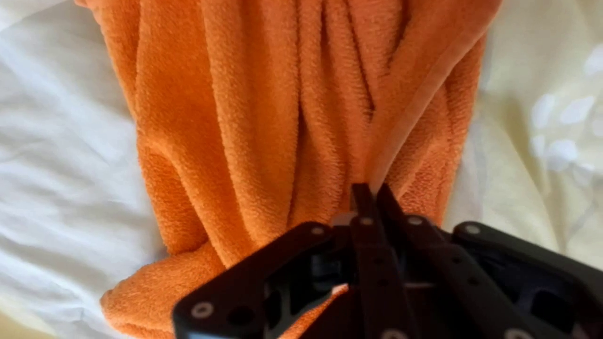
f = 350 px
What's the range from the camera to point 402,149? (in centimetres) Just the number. 16.3
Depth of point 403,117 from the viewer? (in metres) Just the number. 0.152
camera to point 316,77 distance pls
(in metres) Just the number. 0.165
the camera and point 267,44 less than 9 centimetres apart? No.
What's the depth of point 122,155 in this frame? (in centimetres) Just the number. 22.3
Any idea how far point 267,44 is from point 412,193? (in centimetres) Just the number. 10.1
